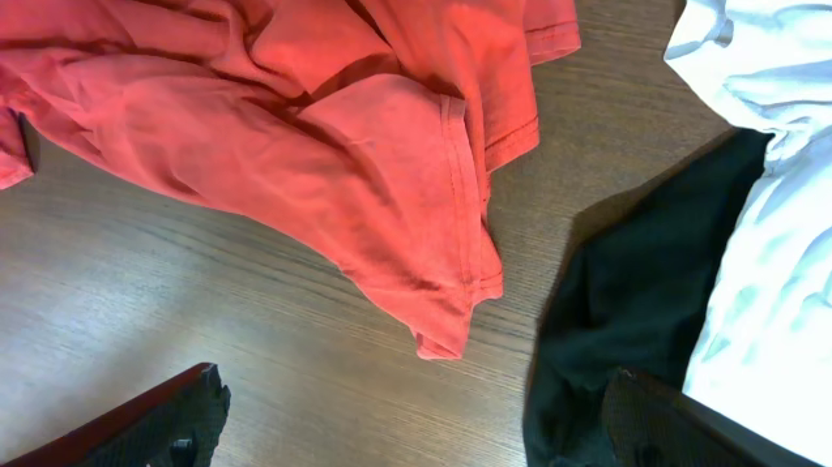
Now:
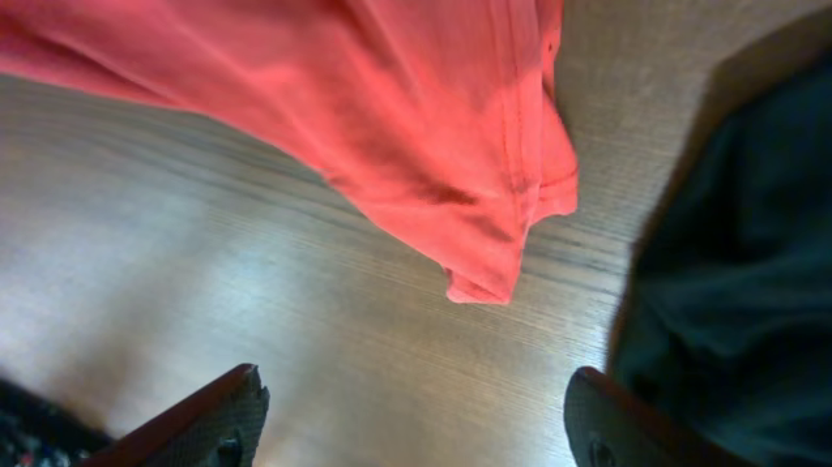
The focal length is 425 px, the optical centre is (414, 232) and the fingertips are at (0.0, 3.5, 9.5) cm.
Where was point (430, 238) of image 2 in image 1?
[409, 312]
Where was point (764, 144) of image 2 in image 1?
[600, 261]
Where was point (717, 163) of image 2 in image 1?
[579, 270]
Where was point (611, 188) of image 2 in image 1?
[523, 282]
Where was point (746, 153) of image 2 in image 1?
[591, 265]
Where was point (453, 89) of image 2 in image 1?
[429, 221]
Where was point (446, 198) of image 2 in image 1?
[420, 287]
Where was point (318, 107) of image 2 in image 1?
[340, 226]
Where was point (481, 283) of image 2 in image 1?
[443, 344]
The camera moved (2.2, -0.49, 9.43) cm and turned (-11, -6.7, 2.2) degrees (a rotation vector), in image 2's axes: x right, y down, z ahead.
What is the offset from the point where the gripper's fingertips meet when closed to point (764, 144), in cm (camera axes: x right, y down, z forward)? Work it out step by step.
Match in image 1: (600, 261)
Lens distortion: small
With the camera's turn undone = (600, 261) rotated by (11, 6.7, -2.2) degrees = (664, 170)
Parallax in x = 664 - 764 = -100 px
Pixels from centre = 664 - 414 = 250 px
Depth = (focal length * move right - pixels from centre * move ahead) / parallax = (425 * 2.2 - 250 * 9.43) / (-100) = (935 - 2357.5) / (-100) = -1422.5 / (-100) = 14.2 cm
Right of the camera: about 11.9 cm
Down from the camera: about -3.0 cm
Offset = (right, down, depth) - fingertips = (11.9, -3.0, 14.2) - (0.0, 3.5, 9.5) = (11.9, -6.5, 4.7) cm
Would closing now pinch that exact spot? no
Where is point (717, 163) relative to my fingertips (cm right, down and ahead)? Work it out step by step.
Match in image 1: (579, 270)
Lens distortion: small
With the camera's turn undone = (579, 270) rotated by (11, 6.7, -2.2) degrees = (640, 180)
Parallax in x = 640 - 717 = -77 px
Pixels from centre = 640 - 414 = 226 px
Depth = (focal length * move right - pixels from centre * move ahead) / parallax = (425 * 2.2 - 226 * 9.43) / (-77) = (935 - 2131.18) / (-77) = -1196.18 / (-77) = 15.5 cm
Right of the camera: about 11.2 cm
Down from the camera: about -2.6 cm
Offset = (right, down, depth) - fingertips = (11.2, -2.6, 15.5) - (0.0, 3.5, 9.5) = (11.2, -6.1, 6.0) cm
Would closing now pinch that exact spot? no
